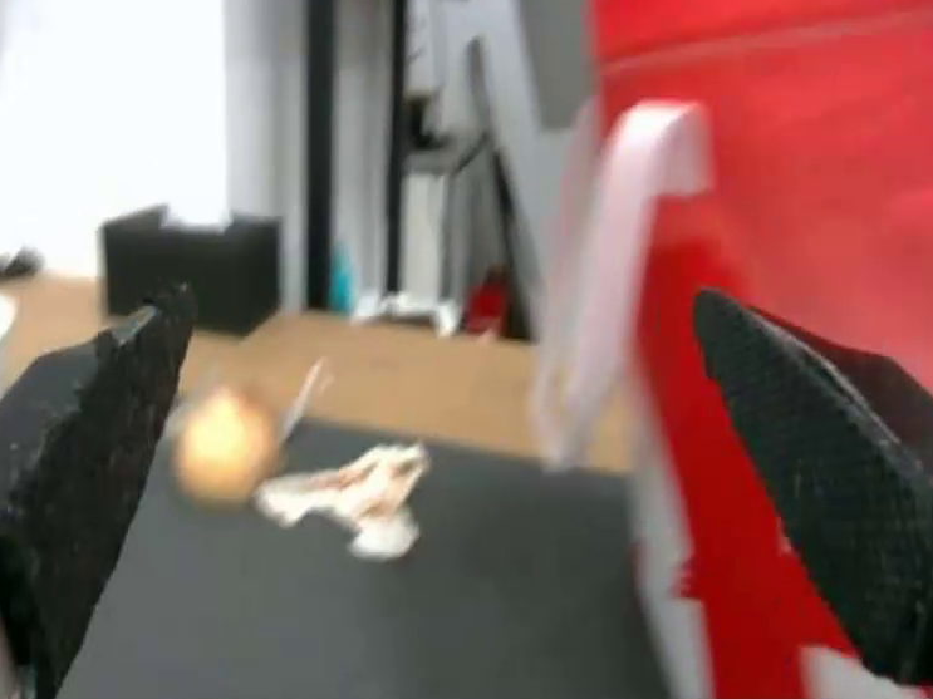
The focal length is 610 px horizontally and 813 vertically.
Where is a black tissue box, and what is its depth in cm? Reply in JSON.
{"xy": [150, 254], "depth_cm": 76.8}
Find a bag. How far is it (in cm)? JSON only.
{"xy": [799, 72], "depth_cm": 17.6}
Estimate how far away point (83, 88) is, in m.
0.90
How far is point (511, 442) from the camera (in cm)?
57.5
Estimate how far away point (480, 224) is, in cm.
297.4
